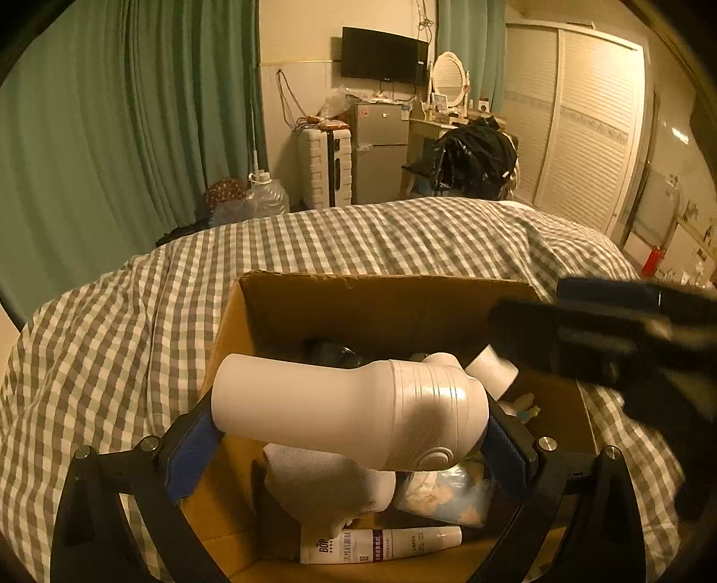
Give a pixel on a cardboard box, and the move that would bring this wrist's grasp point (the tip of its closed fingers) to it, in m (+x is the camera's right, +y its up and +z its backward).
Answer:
(377, 296), offset (0.020, 0.041, -0.052)

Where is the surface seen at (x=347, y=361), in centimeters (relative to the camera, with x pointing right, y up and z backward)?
(0.0, -3.8, -18.9)

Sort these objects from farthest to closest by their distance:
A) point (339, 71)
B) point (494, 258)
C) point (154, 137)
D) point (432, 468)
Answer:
1. point (339, 71)
2. point (154, 137)
3. point (494, 258)
4. point (432, 468)

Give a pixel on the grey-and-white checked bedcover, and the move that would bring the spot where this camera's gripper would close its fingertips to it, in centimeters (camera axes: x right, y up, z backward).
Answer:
(403, 238), offset (7.4, 12.4, -21.7)

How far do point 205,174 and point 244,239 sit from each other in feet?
6.346

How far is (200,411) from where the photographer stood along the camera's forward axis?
0.271ft

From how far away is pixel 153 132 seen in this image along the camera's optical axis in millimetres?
1261

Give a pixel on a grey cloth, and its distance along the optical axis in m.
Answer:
(323, 480), 0.138 m

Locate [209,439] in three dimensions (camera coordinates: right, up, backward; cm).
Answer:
(-4.9, -4.7, -8.1)

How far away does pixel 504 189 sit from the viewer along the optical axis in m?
1.203

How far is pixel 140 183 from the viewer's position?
4.448ft

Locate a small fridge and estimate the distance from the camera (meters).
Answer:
(379, 150), 1.637 meters

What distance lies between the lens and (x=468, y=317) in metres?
0.203

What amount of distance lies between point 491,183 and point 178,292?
1366 millimetres

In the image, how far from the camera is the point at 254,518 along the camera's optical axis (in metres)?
0.145

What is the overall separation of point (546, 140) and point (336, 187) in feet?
6.613

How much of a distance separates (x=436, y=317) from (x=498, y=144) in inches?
51.42

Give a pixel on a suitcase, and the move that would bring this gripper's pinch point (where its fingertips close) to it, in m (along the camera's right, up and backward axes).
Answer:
(325,168), offset (-0.135, 0.898, -1.446)

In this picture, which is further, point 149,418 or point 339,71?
point 339,71

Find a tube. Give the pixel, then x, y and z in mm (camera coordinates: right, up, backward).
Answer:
(381, 543), at (24, -164, -138)

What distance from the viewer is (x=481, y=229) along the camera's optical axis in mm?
343

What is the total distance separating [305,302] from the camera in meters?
0.181

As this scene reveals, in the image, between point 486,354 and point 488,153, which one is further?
point 488,153
